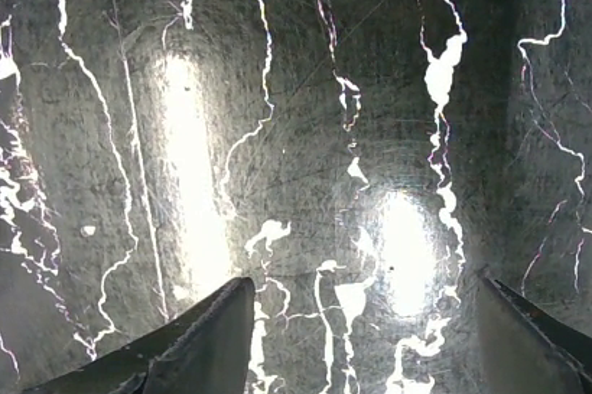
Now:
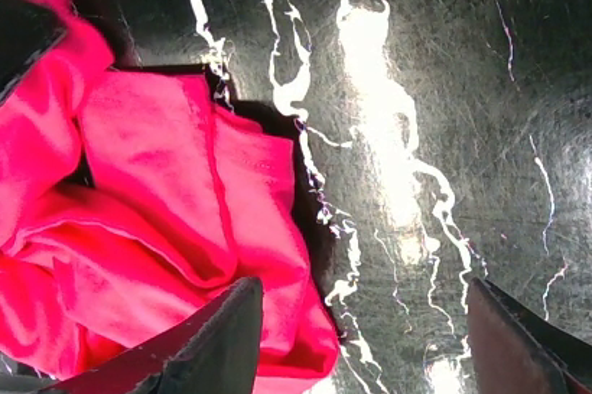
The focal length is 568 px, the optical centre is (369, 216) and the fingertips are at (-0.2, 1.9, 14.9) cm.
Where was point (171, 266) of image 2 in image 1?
out of view
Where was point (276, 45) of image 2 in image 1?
[326, 389]
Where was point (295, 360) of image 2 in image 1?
out of view
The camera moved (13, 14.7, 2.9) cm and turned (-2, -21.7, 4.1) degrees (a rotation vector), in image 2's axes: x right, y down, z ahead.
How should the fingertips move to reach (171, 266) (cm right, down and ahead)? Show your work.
Match in image 1: out of view, so can't triangulate
Depth by eye: about 28.7 cm
Right of the camera = (x - centre x) * depth / focal length = (171 - 369) * 28.7 / 568 = -10.0 cm
Down from the camera = (y - centre y) * depth / focal length = (266 - 216) * 28.7 / 568 = 2.5 cm
Offset = (right, down, depth) - fingertips = (-10.0, 2.5, 28.7) - (-0.2, 1.9, 14.9) = (-9.8, 0.6, 13.8) cm
Between the fingers? no
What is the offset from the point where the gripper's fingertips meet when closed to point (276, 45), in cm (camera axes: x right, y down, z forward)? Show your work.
Match in image 1: (326, 389)
Lens distortion: small
Without the rotation = (326, 389) rotated by (2, 21.7, -4.1) degrees = (558, 370)
Parallax in y = 370 - 45 = 325 px
Pixels from centre = 370 - 216 = 154 px
Depth = (focal length * move down - pixels from centre * move ahead) / parallax = (568 * 14.7 - 154 * 2.9) / 325 = (8349.6 - 446.6) / 325 = 7903 / 325 = 24.3 cm
Right of the camera = (x - centre x) * depth / focal length = (276 - 369) * 24.3 / 568 = -4.0 cm
Down from the camera = (y - centre y) * depth / focal length = (45 - 216) * 24.3 / 568 = -7.3 cm
Offset = (right, down, depth) - fingertips = (-4.0, -7.3, 24.3) - (-0.2, 1.9, 14.9) = (-3.8, -9.2, 9.4) cm
Between the fingers? no
